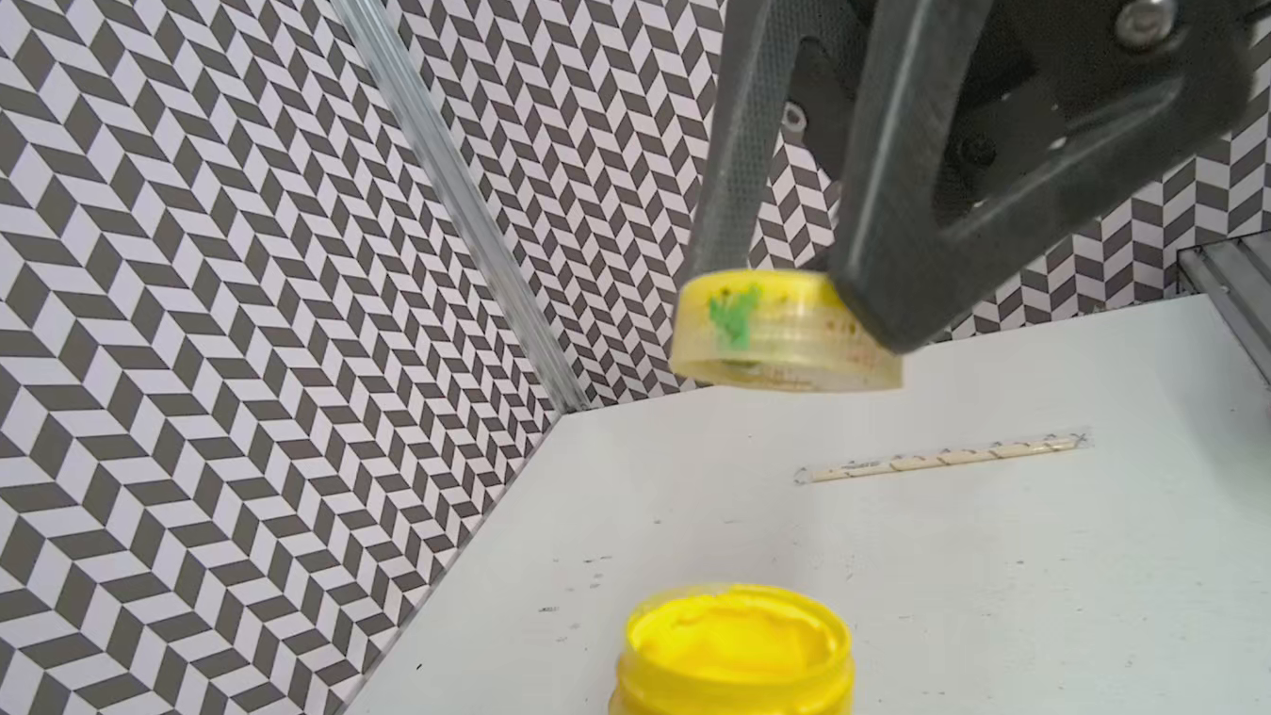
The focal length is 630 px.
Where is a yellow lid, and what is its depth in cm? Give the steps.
Location: (765, 328)
Endpoints: (674, 327), (866, 332)
Apparent size = sqrt((866 - 674)**2 + (332 - 327)**2) = 192 px
Actual size ~ 2.7 cm
Depth = focal length * actual size / apparent size = 630 * 2.7 / 192 = 8.9 cm
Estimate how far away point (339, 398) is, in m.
0.58
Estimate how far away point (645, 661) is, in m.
0.08
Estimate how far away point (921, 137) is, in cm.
8.0
